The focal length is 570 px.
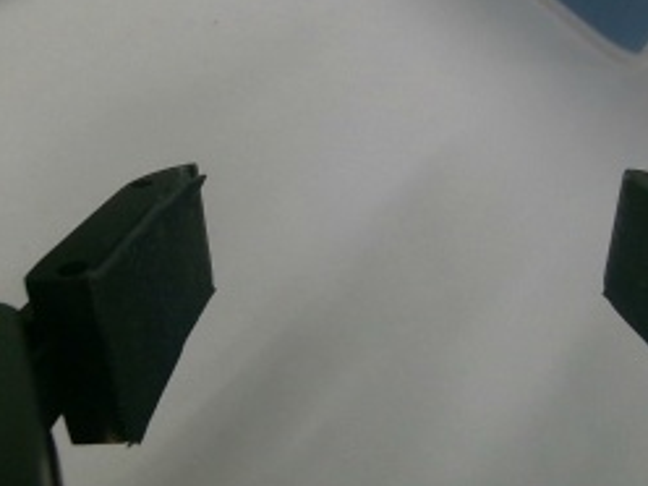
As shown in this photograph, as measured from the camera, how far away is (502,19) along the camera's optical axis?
200mm

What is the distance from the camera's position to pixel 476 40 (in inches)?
7.70

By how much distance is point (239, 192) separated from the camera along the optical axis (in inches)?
6.60

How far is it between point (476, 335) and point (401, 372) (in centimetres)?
2.4

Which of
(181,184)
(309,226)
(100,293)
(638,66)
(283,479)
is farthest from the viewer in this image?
(638,66)

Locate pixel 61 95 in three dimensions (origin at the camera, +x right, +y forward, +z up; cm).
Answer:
(-8.0, 17.7, 4.5)

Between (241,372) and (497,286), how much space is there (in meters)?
0.07

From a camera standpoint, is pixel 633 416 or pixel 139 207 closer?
pixel 139 207

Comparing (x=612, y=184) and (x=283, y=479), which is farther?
(x=612, y=184)

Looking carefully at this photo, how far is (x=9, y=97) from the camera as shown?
0.578 ft

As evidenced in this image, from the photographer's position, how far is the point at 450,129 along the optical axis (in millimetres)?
180

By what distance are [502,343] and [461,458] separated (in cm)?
3.2

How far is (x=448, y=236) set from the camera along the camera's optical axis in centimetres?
16.5

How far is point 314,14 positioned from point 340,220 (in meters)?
0.08

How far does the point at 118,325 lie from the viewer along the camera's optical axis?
0.08 m

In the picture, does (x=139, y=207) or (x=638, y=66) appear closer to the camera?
(x=139, y=207)

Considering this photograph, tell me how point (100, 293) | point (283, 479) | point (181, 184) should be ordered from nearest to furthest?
point (100, 293), point (181, 184), point (283, 479)

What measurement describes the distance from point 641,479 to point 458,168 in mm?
99

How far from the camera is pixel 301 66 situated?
18.6cm

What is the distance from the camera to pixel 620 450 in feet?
0.47

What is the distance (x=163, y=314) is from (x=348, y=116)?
0.352 feet

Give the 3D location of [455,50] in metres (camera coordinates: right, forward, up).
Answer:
(0.046, 0.193, 0.067)

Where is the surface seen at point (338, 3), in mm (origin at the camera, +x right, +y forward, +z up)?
(5, 198, 85)
